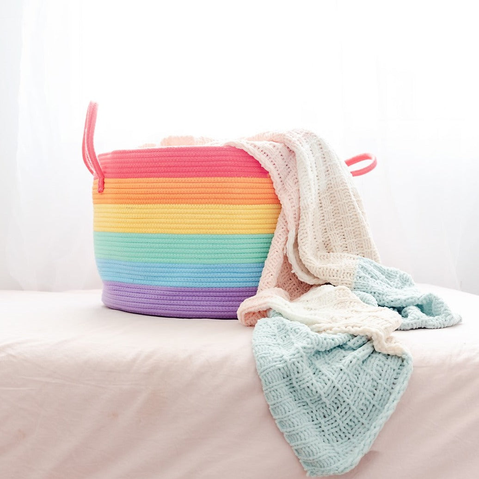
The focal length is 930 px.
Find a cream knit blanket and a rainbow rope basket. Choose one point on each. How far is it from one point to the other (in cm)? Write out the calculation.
Cream knit blanket: at (328, 302), depth ≈ 167.1 cm
Rainbow rope basket: at (181, 227), depth ≈ 174.5 cm
Offset in the image plane ≈ 30.0 cm
Depth offset = 174.5 - 167.1 = 7.4 cm
Straight-line distance = sqrt(offset in the image plane^2 + depth offset^2) = sqrt(30.0^2 + 7.4^2) = 30.9 cm
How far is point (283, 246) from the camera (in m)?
1.755
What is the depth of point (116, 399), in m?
1.488
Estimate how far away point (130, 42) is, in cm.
232.3
